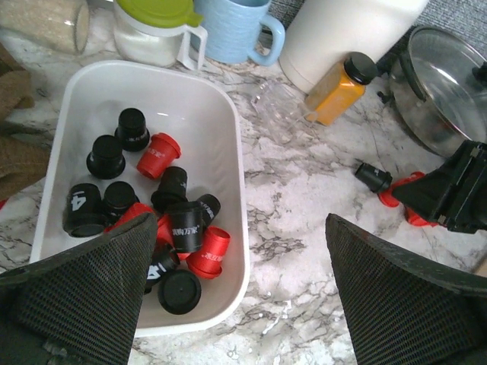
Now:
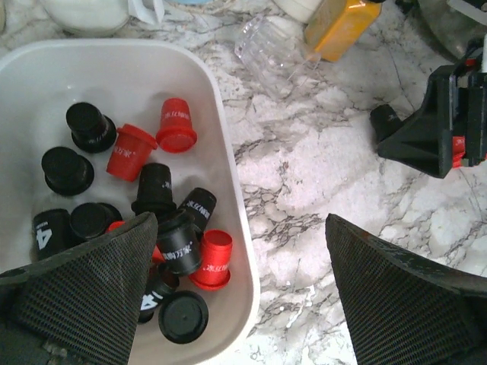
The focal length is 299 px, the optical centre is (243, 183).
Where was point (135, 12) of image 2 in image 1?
[182, 58]
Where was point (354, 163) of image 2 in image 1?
[335, 206]
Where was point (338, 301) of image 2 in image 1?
[311, 319]
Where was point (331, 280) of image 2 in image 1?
[306, 299]
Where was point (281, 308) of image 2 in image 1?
[260, 314]
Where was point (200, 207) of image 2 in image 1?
[207, 208]
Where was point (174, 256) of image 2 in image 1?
[182, 232]
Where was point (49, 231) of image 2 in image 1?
[83, 198]
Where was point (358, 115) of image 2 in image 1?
[342, 170]
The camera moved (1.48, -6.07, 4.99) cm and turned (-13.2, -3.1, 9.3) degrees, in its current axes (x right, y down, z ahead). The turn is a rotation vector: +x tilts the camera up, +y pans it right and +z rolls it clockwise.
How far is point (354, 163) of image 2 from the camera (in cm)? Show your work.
Match in image 1: (335, 206)
Lens distortion: small
Corrected for the turn = (335, 206) rotated by (13.2, 3.1, -9.3) degrees = (351, 120)
Shift in y = 120 - 163 = -43 px
Pixels from centre = 120 - 183 = -63 px
Depth = (focal length * move down - pixels from centre * move ahead) / shift = (299 * (-6.07) - (-63) * 4.99) / (-43) = (-1814.93 - (-314.37)) / (-43) = -1500.56 / (-43) = 34.9 cm
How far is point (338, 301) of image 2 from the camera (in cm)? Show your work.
Match in image 1: (311, 319)
Lens distortion: small
Corrected for the turn = (311, 319) rotated by (13.2, 3.1, -9.3) degrees = (338, 231)
Shift in y = 231 - 301 = -70 px
Pixels from centre = 231 - 183 = 48 px
Depth = (focal length * move down - pixels from centre * move ahead) / shift = (299 * (-6.07) - 48 * 4.99) / (-70) = (-1814.93 - 239.52) / (-70) = -2054.45 / (-70) = 29.3 cm
